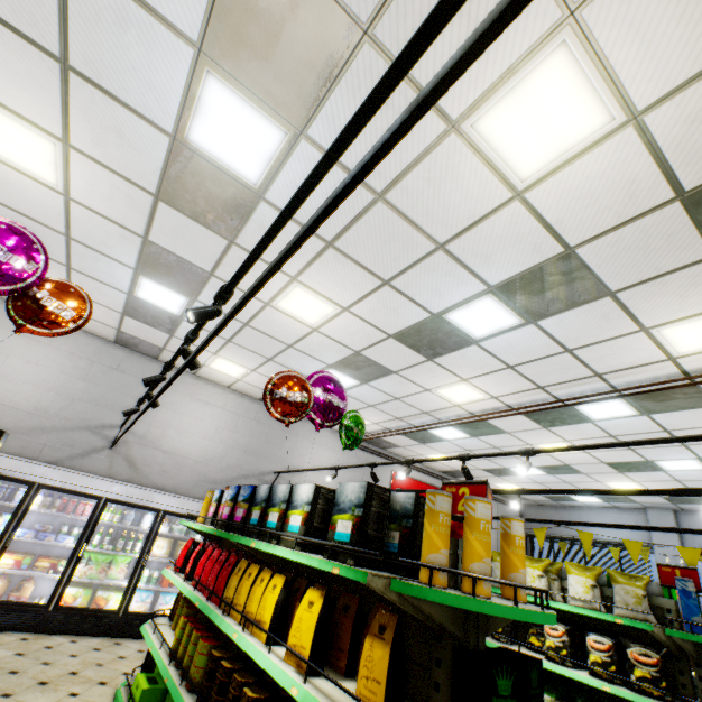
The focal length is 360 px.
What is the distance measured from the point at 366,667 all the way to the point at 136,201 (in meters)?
4.81

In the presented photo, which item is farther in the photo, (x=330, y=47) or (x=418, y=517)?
(x=330, y=47)

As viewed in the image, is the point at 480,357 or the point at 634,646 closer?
the point at 634,646

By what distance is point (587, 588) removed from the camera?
3962 millimetres

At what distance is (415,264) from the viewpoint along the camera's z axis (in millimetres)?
4171

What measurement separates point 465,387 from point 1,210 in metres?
7.46

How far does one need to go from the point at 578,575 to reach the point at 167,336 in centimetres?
758

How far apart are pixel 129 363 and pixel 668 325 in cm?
960

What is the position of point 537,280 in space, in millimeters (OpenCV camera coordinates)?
(2101, -786, 4040)

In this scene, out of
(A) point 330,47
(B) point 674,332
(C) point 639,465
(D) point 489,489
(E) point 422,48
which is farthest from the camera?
(C) point 639,465

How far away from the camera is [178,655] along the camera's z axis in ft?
11.2

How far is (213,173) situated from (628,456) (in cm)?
989

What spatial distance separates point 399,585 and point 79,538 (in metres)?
6.80

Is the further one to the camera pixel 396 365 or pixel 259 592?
pixel 396 365

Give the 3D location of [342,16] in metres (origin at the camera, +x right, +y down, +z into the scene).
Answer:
(-0.05, -2.19, 2.36)

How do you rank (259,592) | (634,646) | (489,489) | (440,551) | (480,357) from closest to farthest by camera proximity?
(440,551)
(489,489)
(259,592)
(634,646)
(480,357)

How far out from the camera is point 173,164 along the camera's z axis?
361 cm

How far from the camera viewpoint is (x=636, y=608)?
148 inches

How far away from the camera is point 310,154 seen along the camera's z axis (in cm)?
324

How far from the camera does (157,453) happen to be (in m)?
7.91

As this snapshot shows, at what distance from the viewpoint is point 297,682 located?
1.91m

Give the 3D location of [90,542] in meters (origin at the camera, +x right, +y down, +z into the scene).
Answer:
(-4.84, 3.55, 6.64)

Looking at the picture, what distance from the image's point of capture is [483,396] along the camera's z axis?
6.86m
